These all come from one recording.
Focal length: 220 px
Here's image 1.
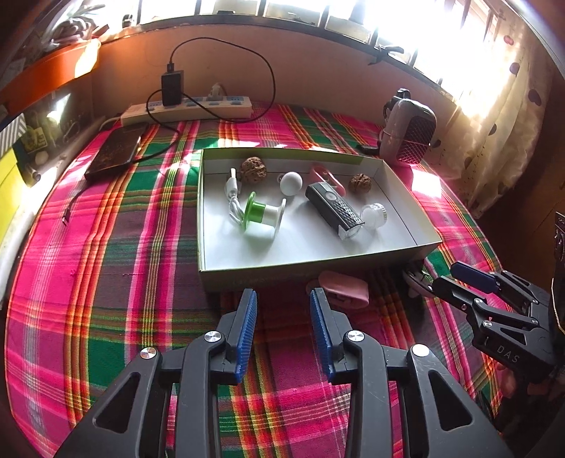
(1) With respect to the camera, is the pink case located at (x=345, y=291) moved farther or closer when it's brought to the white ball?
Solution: farther
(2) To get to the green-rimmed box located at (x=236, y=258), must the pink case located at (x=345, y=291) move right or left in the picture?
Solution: left
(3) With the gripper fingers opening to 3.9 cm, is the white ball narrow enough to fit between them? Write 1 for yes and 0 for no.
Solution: 1
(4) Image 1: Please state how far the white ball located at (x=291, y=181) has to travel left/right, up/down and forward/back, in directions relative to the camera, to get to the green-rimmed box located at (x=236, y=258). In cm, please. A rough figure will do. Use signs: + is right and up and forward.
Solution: (-5, -7, -4)
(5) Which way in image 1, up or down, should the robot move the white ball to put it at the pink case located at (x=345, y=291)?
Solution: down
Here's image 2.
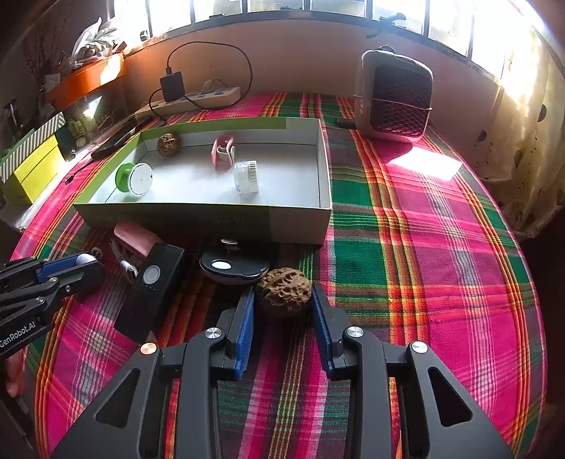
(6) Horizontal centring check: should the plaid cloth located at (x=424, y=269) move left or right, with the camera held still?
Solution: left
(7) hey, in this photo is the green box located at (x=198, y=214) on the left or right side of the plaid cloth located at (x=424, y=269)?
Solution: left
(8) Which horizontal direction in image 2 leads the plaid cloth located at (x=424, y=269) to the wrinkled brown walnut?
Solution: left
